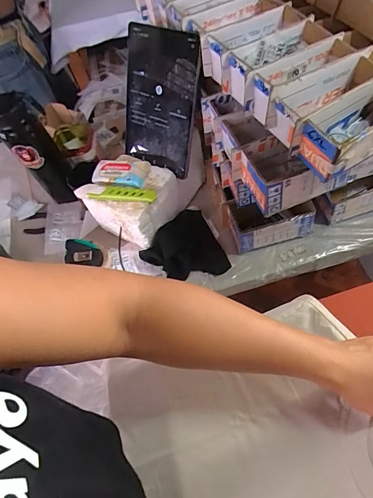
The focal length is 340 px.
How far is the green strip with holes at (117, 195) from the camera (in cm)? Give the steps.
Edges: (87, 193), (156, 196)
True size ≈ 13.1 cm
Size in the image = sqrt((156 - 87)^2 + (196 - 193)^2) = 69 px
Distance = focal length * true size / size in the image = 340 * 13.1 / 69 = 64.6 cm
